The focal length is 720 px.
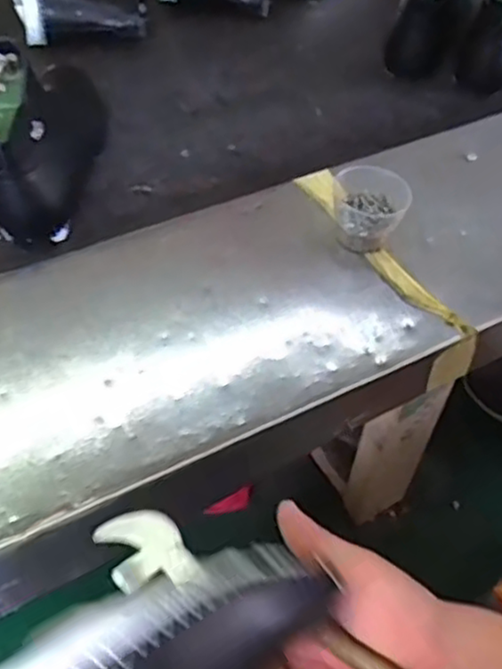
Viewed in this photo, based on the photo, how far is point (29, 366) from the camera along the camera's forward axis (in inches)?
20.57

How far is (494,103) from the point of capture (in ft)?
2.732

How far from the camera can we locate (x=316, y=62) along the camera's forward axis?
0.896m

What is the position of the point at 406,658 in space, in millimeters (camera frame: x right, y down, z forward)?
(79, 165, 360)

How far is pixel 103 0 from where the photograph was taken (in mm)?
848

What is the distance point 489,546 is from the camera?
1.232 metres

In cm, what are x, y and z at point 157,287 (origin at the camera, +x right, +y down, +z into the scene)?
(-7.4, -3.7, 56.9)

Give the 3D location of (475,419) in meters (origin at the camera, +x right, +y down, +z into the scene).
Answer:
(0.400, 0.151, 1.262)

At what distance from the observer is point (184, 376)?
20.55 inches

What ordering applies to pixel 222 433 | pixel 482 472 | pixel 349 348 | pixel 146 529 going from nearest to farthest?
pixel 146 529
pixel 222 433
pixel 349 348
pixel 482 472

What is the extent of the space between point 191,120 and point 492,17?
344mm

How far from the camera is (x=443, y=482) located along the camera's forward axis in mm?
1252

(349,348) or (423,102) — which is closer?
(349,348)

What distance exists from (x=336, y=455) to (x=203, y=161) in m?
0.637

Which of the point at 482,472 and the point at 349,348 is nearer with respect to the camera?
the point at 349,348

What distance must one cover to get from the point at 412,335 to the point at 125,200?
31.6cm

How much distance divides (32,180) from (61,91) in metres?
0.180

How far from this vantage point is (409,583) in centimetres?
37.6

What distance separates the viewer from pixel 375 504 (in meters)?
1.173

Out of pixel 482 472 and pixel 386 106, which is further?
pixel 482 472

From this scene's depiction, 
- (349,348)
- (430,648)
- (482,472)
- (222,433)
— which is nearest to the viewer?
(430,648)

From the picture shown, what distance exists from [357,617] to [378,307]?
0.877 feet

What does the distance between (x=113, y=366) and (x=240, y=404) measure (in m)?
0.099
